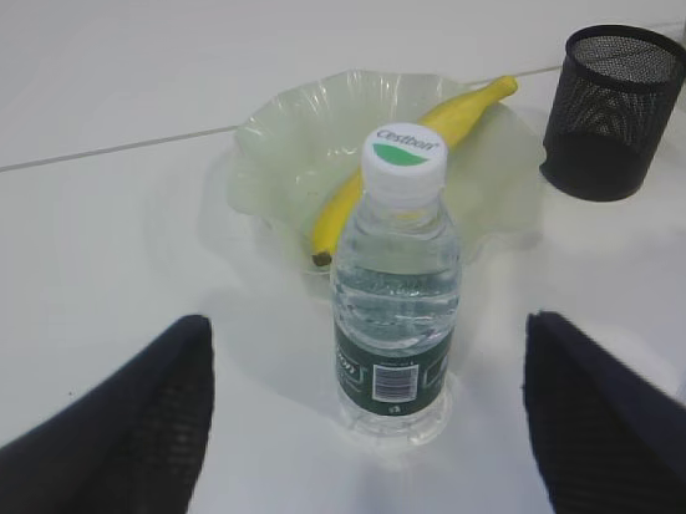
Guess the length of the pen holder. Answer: 13.0 cm
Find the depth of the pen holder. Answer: 41.4 cm
